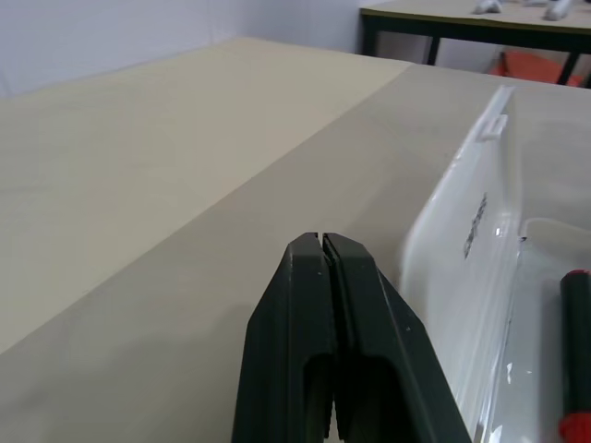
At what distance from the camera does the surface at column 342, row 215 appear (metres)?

0.247

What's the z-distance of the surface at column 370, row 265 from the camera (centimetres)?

7.5

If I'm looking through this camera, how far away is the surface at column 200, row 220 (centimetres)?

24.9

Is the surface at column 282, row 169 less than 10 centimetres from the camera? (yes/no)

No

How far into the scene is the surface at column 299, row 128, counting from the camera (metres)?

0.383

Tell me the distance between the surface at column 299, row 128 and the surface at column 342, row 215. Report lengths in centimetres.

16.8

